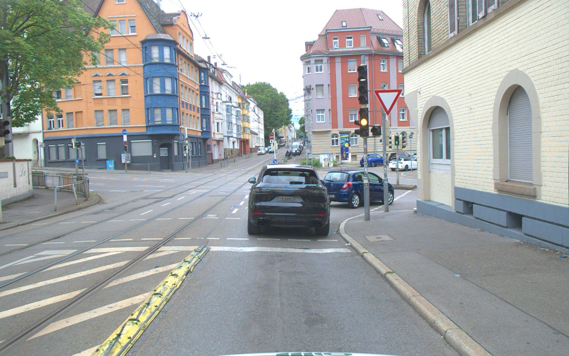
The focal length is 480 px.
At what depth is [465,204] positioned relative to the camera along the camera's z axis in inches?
451

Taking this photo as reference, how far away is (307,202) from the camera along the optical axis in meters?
10.6

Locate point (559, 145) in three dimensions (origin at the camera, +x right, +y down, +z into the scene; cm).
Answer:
(431, -46, 763)

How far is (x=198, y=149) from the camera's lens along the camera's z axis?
69633 mm

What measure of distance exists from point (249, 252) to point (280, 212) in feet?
4.95

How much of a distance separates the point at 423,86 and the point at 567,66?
7.03 meters

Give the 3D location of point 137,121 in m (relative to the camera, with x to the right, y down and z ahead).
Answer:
(-17.64, -5.93, 55.79)

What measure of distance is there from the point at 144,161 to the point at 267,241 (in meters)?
48.5

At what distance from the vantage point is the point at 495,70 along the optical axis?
31.9 feet

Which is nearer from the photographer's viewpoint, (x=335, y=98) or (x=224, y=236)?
(x=224, y=236)

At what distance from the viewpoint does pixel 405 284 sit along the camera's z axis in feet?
20.7

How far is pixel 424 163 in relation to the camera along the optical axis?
47.5 feet

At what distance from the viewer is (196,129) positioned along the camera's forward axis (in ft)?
227

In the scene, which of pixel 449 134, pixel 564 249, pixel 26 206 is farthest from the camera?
pixel 26 206

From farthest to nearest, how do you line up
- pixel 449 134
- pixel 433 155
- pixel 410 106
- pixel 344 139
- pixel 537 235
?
pixel 344 139, pixel 410 106, pixel 433 155, pixel 449 134, pixel 537 235

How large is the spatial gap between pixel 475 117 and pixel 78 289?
867 centimetres

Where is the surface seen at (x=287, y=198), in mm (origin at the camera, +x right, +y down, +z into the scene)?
(-41, 496, 10601)

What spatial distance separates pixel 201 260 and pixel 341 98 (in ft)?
201

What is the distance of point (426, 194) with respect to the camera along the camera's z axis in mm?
14551

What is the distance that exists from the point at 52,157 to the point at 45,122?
13.8 ft

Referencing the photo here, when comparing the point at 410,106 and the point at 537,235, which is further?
the point at 410,106

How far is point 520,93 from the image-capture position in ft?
30.1

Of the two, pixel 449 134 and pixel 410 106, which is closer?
pixel 449 134
